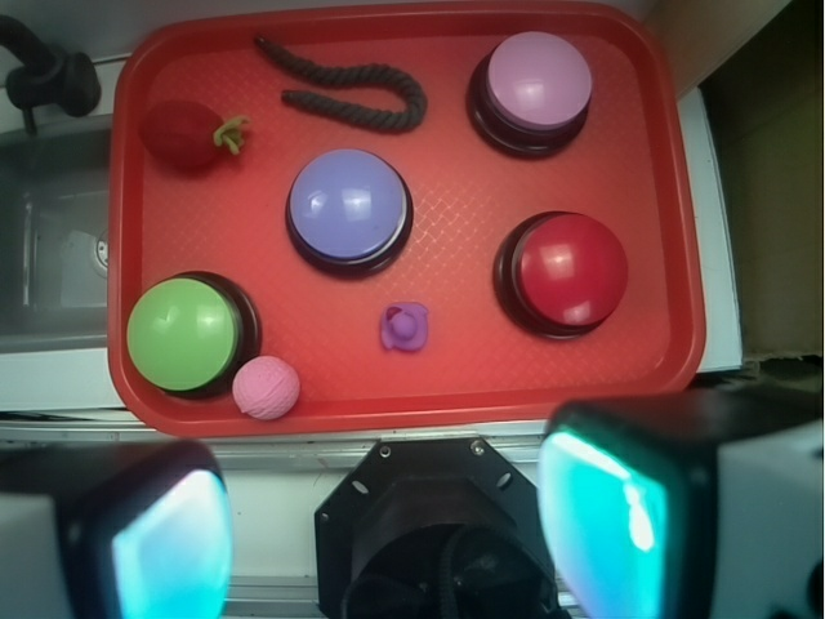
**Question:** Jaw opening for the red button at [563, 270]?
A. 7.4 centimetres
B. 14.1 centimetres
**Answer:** A

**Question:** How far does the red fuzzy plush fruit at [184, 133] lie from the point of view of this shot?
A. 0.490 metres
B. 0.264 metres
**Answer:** B

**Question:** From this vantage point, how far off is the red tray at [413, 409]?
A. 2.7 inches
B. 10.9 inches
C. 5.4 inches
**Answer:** B

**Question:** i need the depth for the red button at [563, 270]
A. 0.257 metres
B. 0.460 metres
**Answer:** A

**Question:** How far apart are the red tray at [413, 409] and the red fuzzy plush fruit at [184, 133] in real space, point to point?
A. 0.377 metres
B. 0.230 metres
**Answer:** B

